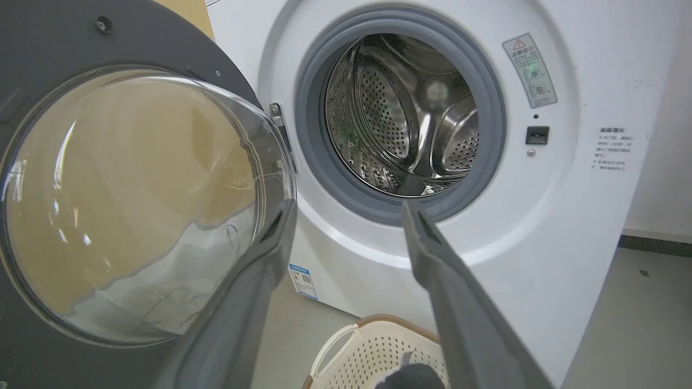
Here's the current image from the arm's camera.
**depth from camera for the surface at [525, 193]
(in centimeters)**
34.3cm

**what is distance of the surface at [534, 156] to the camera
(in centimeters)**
31.9cm

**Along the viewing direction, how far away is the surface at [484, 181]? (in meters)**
0.364m

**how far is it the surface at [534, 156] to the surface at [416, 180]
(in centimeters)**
47.5cm

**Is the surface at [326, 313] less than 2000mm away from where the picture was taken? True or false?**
true

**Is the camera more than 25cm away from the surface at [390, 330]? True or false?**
true

